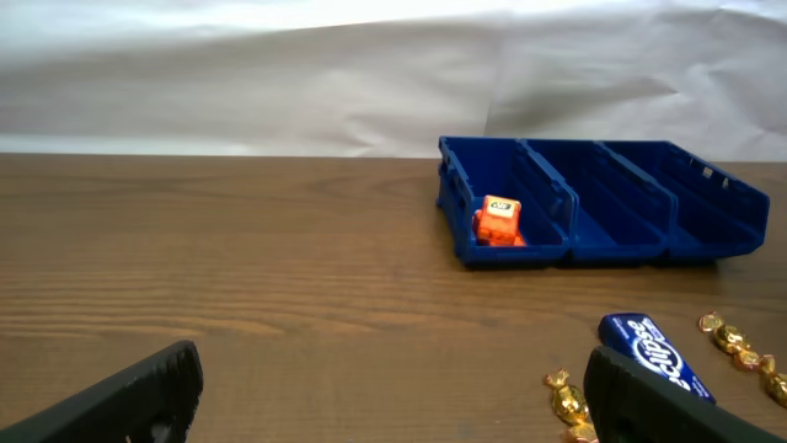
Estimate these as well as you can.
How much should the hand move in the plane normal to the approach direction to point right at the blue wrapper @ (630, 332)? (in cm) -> right: 18 cm and down: 13 cm
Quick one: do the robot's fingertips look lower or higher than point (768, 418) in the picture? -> higher
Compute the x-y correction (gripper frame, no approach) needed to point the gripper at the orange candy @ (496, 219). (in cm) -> right: 9 cm and down: 10 cm
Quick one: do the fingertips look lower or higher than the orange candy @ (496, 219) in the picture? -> lower
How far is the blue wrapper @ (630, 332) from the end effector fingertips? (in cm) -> 28 cm
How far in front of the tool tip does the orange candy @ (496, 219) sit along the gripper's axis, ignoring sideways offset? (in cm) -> 29 cm
